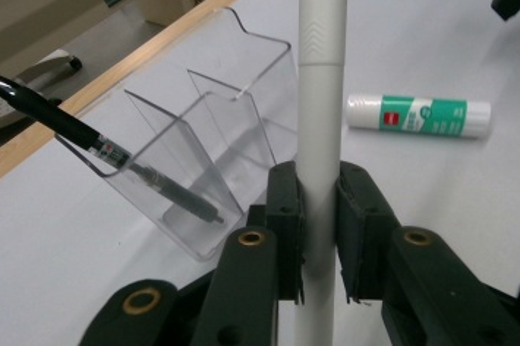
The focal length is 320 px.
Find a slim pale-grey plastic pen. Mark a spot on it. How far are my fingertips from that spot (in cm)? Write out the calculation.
Where the fingertips would meet: at (308, 191), depth: about 11.4 cm
Slim pale-grey plastic pen: at (321, 104), depth: about 8.2 cm
Ahead = object depth - fingertip depth = 8.2 - 11.4 = -3.2 cm
Right of the fingertips: about 0.1 cm
Down from the fingertips: about -2.4 cm
Distance = sqrt(ahead^2 + right^2 + down^2) = sqrt((-3.2)^2 + 0.1^2 + (-2.4)^2) = 4.0 cm
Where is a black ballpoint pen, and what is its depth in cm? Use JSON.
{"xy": [81, 129], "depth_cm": 16.1}
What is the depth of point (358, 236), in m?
0.075
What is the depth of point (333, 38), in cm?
7.9
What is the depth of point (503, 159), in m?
0.213
